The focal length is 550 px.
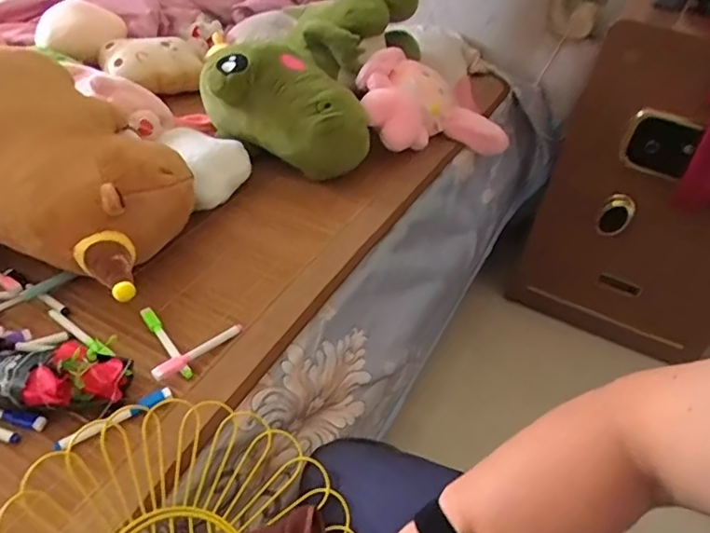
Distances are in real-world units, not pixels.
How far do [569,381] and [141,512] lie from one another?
1.129 meters

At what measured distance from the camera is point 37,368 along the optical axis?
1.737ft

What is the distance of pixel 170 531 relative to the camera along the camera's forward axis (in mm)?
501

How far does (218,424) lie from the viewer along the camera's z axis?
54.0 cm

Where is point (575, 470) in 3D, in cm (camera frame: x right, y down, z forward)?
(12.8, 11.8, 31.9)

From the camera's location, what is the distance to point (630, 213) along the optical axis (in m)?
1.160

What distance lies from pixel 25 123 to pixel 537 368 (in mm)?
1178

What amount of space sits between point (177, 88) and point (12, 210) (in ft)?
1.688

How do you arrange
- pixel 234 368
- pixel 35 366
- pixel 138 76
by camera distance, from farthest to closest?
1. pixel 138 76
2. pixel 234 368
3. pixel 35 366

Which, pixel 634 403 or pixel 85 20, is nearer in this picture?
pixel 634 403

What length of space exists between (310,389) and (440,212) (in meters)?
0.431

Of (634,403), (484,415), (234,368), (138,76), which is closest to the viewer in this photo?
(634,403)

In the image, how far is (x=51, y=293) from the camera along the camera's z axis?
2.180ft

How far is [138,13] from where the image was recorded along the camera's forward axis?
1114 mm

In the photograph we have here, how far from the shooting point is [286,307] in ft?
2.110

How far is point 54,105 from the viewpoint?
0.628 m

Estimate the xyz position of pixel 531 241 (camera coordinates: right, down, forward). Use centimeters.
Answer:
(40.7, -5.7, 126.4)

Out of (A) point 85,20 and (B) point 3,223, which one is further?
(A) point 85,20

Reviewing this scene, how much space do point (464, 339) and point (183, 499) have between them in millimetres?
921

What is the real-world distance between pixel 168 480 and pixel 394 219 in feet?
1.565

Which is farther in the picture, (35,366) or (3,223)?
(3,223)

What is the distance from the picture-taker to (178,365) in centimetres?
58.8

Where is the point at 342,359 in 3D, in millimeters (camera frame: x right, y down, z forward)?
(-16, 120, 713)
